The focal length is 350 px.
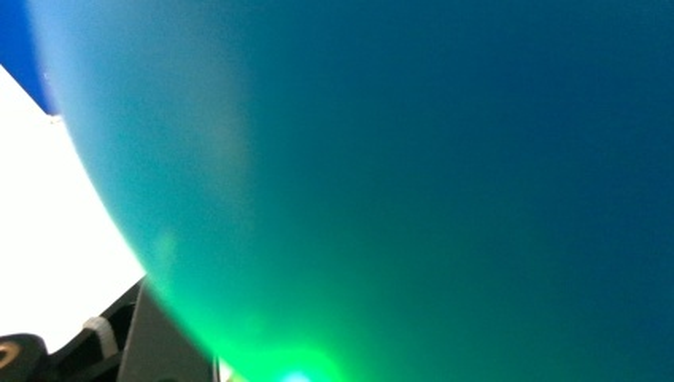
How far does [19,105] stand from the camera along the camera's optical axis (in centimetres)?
32.8

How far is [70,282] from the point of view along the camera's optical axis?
18.9 cm

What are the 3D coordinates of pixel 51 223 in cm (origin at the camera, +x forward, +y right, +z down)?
(22.0, -18.3, 2.1)

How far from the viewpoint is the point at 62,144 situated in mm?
278

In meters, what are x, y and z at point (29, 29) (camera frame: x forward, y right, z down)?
(0.274, -0.245, -0.128)

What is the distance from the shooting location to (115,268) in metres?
0.192

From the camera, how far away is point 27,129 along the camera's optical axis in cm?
29.8

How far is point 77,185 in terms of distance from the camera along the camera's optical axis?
24.2cm

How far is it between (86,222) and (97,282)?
0.052m

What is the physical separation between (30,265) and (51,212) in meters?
0.041

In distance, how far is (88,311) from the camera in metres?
0.176

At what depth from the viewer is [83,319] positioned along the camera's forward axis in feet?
0.568

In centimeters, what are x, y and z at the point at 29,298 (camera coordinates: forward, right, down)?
(18.5, -16.6, 5.8)

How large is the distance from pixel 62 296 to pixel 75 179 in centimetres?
10.0

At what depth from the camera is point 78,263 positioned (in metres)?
0.197
